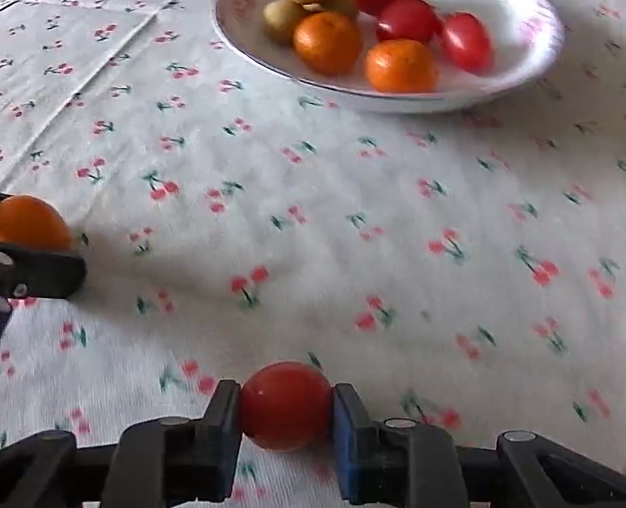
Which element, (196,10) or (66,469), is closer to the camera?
(66,469)

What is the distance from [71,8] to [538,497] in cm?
39.5

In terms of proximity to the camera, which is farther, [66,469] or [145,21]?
[145,21]

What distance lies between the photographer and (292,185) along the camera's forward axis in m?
0.232

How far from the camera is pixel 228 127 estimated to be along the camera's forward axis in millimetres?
255

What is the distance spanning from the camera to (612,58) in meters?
0.293

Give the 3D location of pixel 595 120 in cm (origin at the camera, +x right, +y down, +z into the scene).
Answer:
(14.8, -7.0, 25.7)

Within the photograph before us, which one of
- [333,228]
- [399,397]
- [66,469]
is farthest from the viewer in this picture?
[333,228]

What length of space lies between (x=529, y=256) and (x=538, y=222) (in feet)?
0.063

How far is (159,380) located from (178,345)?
1.5 cm

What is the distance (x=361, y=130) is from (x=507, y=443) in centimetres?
18.8

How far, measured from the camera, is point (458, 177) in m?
0.234

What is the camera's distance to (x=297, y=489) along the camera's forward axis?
0.157m

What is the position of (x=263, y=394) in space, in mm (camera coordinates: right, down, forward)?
(-12, 35, 134)

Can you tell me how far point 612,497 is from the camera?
6.8cm

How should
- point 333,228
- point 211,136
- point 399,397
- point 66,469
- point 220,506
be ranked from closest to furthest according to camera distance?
point 66,469 < point 220,506 < point 399,397 < point 333,228 < point 211,136

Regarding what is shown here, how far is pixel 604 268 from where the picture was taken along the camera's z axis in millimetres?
202

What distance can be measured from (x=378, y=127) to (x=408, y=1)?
75 millimetres

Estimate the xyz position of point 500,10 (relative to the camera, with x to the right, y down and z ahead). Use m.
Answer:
(0.112, -0.144, 0.291)

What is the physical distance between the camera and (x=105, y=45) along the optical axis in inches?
11.99

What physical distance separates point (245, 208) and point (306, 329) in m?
0.062

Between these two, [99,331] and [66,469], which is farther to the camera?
[99,331]

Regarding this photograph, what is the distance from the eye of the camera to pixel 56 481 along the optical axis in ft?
0.236
